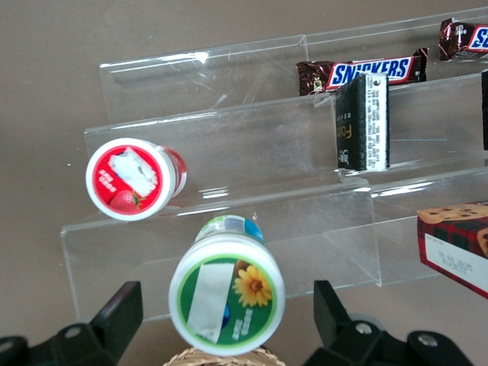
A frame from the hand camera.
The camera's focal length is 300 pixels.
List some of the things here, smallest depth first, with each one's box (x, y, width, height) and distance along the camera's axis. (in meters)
1. white green plastic jar: [169, 215, 116, 141], 0.133 m
2. red plaid cookie box: [418, 201, 70, 97], 0.179 m
3. clear acrylic display shelf: [62, 74, 426, 245], 0.220 m
4. brown snickers bar: [439, 18, 49, 44], 0.317 m
5. brown snickers bar: [297, 48, 132, 47], 0.318 m
6. clear acrylic display shelf: [99, 7, 389, 117], 0.356 m

